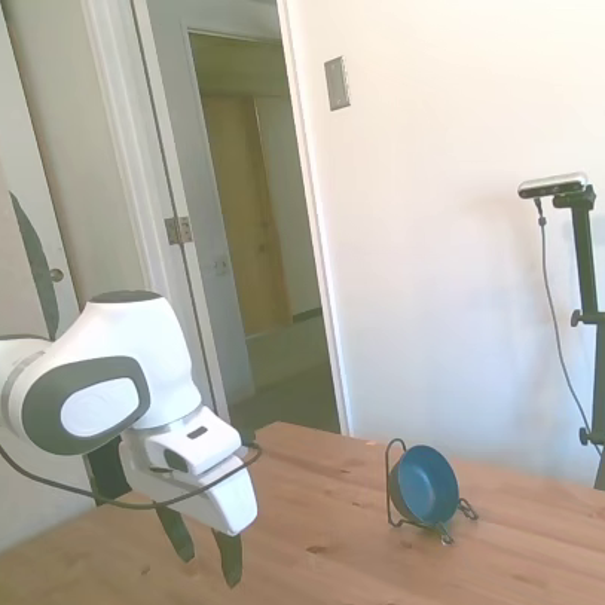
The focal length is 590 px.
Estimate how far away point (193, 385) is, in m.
0.63
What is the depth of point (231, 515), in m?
0.60
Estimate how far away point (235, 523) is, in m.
0.60
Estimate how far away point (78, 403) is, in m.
0.51
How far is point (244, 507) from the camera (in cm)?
61.0
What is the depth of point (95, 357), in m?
0.53
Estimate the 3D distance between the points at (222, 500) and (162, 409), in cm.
10.9
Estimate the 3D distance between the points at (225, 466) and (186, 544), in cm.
19.3
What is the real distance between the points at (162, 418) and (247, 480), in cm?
10.7
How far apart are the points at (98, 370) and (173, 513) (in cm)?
25.7
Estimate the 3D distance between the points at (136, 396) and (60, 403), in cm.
6.7
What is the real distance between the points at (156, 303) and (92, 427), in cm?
13.3
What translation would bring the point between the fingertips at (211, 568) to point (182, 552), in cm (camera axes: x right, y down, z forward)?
-4.0, -1.6, 1.2
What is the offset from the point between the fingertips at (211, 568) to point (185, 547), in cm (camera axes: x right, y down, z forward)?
-3.7, -2.0, 1.5
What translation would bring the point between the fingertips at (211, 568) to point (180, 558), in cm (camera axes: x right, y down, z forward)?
-4.2, -0.8, 1.4
